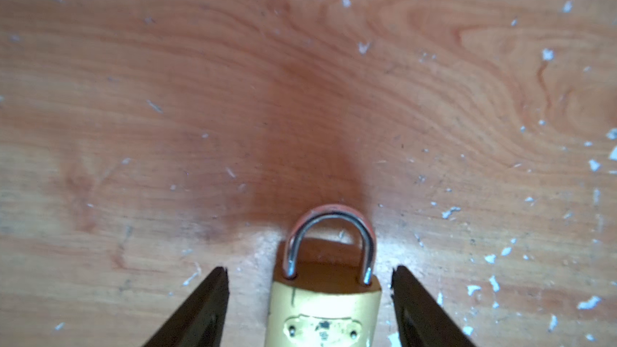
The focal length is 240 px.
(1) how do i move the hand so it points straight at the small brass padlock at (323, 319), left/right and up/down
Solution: right by 0.7 centimetres / down by 1.8 centimetres
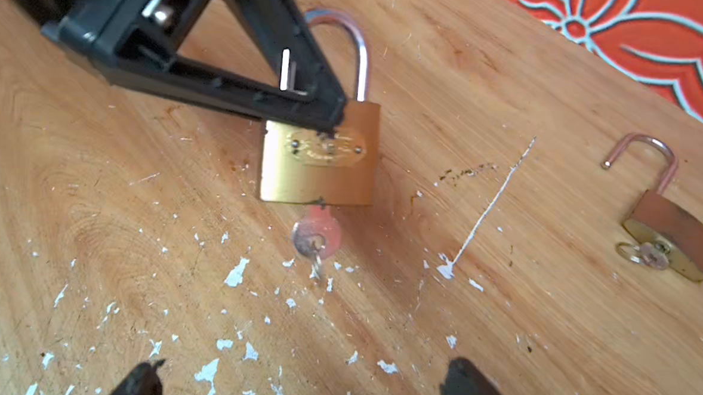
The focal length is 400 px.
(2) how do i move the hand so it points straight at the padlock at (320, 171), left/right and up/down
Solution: right by 0.8 centimetres / up by 1.3 centimetres
